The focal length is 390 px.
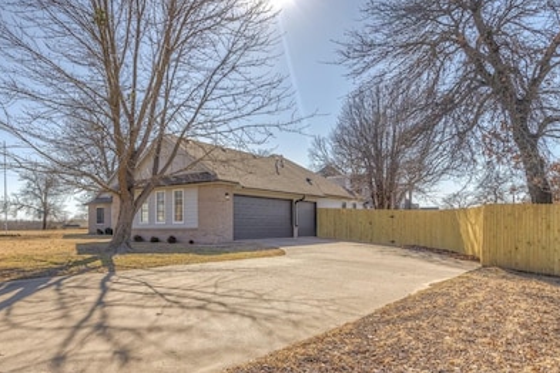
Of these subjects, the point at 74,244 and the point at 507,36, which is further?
the point at 74,244

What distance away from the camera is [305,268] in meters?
9.28

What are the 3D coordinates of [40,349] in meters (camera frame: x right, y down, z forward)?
(-2.42, 1.65, 3.45)

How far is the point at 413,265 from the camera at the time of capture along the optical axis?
11.1 m

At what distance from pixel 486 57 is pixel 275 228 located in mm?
11152

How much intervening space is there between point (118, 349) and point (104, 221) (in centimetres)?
2536

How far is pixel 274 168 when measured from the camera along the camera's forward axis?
21.8m

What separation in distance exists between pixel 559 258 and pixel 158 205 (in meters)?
14.5

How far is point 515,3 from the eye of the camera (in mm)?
11879

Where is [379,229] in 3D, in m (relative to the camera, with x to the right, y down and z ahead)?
(4.82, 2.27, 20.17)

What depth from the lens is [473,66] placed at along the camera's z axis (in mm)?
12894

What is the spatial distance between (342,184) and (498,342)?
105 ft

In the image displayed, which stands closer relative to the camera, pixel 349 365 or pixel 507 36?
pixel 349 365

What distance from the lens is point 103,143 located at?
34.8ft

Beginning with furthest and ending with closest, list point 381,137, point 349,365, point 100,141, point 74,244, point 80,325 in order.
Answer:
point 381,137, point 74,244, point 100,141, point 80,325, point 349,365

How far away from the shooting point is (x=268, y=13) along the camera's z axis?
9930 millimetres

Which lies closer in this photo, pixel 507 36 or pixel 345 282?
pixel 345 282

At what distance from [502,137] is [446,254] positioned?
474 centimetres

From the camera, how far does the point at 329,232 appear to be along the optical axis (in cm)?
2209

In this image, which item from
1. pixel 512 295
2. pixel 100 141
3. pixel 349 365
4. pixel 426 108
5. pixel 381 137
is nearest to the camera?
pixel 349 365

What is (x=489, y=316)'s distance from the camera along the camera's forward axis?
17.1ft

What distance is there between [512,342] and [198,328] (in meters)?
3.30

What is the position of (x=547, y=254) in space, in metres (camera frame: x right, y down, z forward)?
(6.15, 1.65, 9.99)
